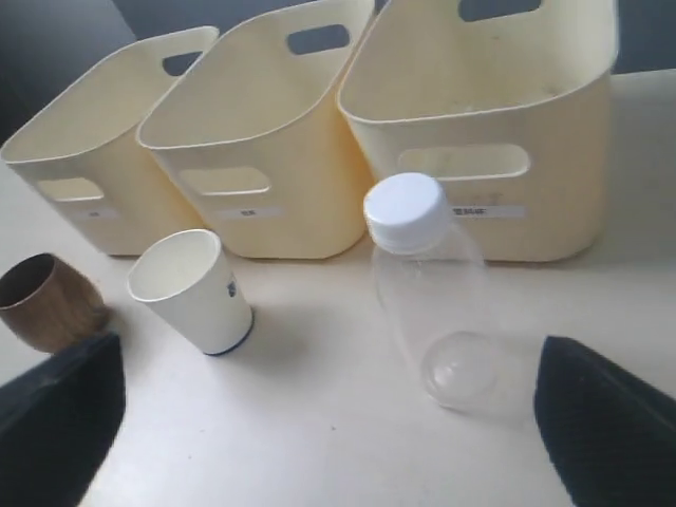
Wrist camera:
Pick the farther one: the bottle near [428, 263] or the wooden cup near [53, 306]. wooden cup
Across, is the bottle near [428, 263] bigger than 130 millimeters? no
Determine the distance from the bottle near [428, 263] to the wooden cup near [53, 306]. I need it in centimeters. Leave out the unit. 34.7
